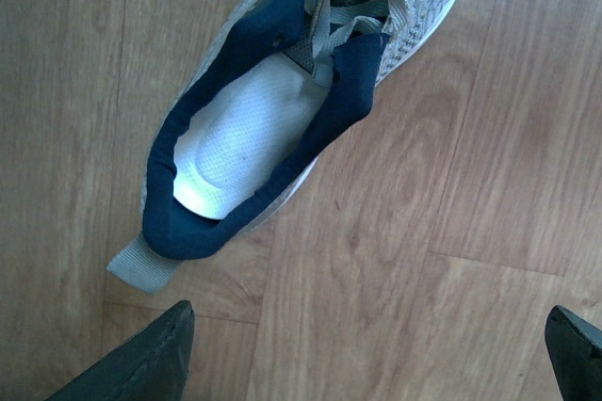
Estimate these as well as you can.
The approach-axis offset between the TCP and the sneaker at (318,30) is 11 cm.
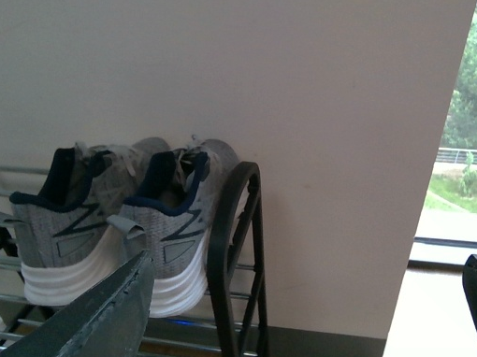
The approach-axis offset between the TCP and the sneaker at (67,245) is 18 cm.
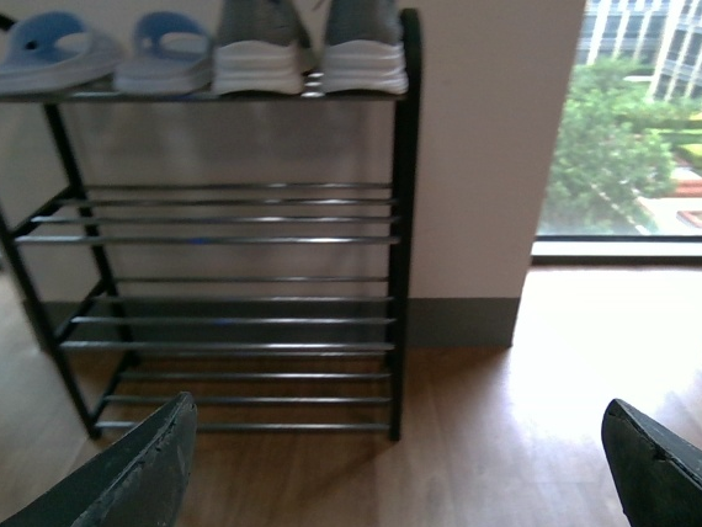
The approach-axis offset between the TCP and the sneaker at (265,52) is 41 cm.
